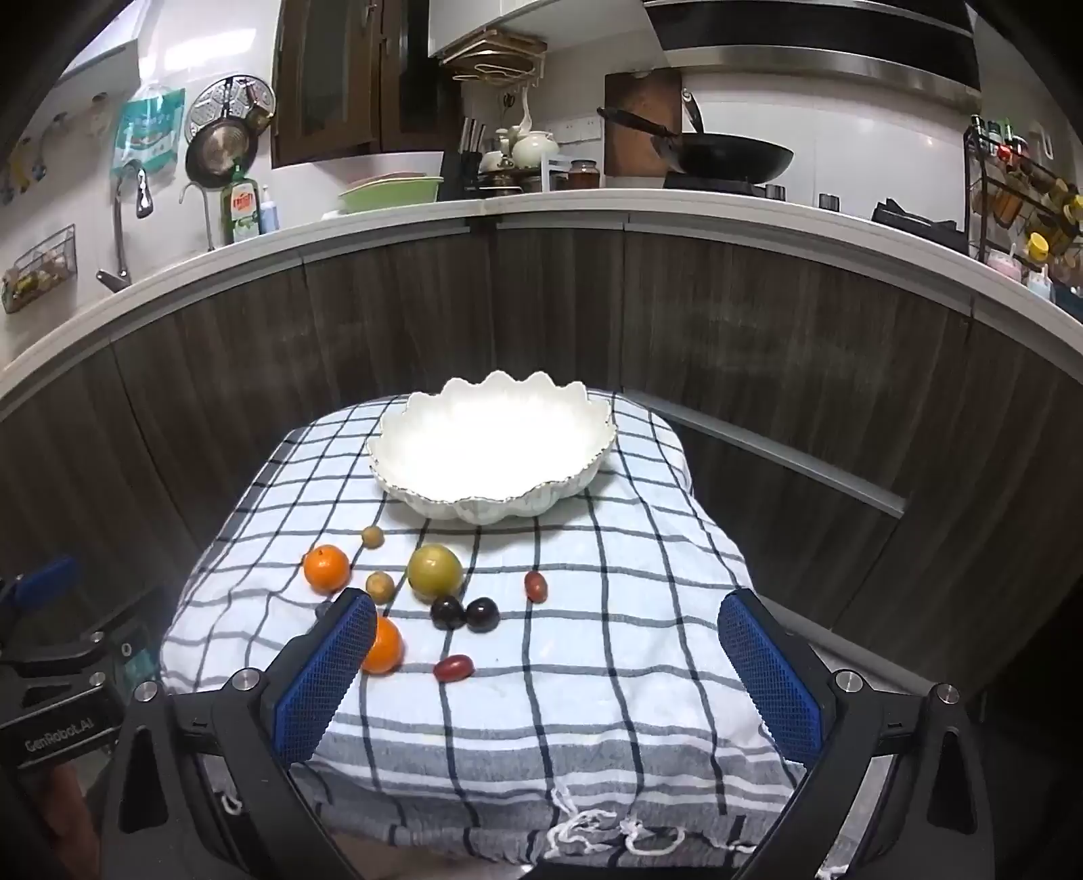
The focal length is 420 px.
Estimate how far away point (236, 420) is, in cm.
62.4
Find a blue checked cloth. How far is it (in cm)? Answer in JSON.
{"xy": [603, 722], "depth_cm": 24.3}
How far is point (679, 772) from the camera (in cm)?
20.2
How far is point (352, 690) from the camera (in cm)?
25.7
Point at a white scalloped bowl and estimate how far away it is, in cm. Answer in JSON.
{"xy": [501, 447], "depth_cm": 54.5}
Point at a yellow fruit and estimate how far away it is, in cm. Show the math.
Location: (434, 573)
Edges: (425, 545), (442, 595)
Size in the image = sqrt((442 - 425)**2 + (595 - 545)**2) = 53 px
True size ~ 4.4 cm
Distance = focal length * true size / size in the image = 420 * 4.4 / 53 = 34.9 cm
